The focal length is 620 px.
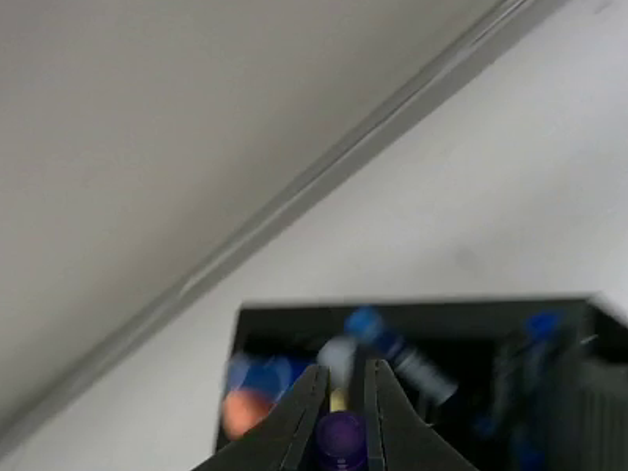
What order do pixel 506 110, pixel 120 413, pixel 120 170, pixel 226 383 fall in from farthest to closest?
pixel 120 413 > pixel 120 170 > pixel 506 110 > pixel 226 383

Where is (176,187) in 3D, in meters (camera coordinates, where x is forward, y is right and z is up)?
(0.530, -0.112, 0.038)

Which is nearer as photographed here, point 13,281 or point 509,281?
point 509,281

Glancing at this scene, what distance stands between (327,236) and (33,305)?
30.9cm

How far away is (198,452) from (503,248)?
31.4cm

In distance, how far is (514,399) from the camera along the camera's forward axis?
0.220 m

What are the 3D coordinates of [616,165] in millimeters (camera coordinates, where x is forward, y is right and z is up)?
(344, 172, 40)

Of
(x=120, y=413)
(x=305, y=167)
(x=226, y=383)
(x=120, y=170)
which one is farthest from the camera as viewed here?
(x=120, y=413)

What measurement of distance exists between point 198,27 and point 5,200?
0.675 ft

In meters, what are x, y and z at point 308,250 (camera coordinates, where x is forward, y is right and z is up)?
(0.502, -0.004, -0.012)

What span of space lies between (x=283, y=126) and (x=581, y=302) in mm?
340

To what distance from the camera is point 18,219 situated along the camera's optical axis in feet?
1.681

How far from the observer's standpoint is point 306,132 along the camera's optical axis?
519 mm

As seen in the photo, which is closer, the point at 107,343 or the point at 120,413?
the point at 120,413

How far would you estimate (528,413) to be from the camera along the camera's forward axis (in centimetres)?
22.0

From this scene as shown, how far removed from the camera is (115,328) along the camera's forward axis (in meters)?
0.684

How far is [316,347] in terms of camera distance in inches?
11.49

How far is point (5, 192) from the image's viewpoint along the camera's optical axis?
0.486m

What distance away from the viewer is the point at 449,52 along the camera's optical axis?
1.539 feet

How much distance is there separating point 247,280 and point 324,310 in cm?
26.6

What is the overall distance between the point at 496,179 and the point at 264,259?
0.721 feet

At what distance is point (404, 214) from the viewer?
1.455ft

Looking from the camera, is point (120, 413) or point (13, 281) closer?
point (13, 281)
